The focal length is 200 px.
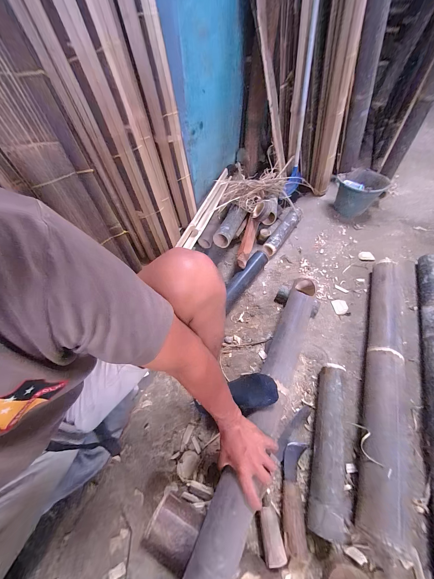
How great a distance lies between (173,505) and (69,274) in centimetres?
56.6

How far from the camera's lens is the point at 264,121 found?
3.469ft

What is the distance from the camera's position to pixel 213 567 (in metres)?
0.351

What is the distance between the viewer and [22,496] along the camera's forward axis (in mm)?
323

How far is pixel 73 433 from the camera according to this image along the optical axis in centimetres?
37.3

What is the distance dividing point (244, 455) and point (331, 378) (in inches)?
12.50

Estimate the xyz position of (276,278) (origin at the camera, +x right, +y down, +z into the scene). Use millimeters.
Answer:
(256, -50, 865)

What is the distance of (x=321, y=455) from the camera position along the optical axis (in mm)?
475

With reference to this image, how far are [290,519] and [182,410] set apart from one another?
335mm

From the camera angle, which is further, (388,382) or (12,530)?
(388,382)

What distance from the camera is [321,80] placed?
90.8 cm

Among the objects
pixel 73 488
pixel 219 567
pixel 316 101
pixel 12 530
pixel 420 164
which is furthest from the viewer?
pixel 420 164

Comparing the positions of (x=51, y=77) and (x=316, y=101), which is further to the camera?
(x=316, y=101)

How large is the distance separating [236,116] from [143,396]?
52.08 inches

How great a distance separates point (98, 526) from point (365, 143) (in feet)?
8.028

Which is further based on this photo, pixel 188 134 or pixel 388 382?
pixel 188 134

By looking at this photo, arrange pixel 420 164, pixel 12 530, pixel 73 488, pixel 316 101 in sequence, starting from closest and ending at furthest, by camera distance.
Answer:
pixel 12 530 → pixel 73 488 → pixel 316 101 → pixel 420 164

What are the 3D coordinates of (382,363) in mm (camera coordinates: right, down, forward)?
(465, 209, 561)

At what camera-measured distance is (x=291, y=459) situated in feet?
1.673

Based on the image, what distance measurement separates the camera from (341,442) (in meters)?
0.485

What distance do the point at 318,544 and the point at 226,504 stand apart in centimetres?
23.7

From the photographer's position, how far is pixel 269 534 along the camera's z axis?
0.422m

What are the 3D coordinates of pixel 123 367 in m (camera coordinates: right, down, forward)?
(-0.170, 0.142, 0.364)
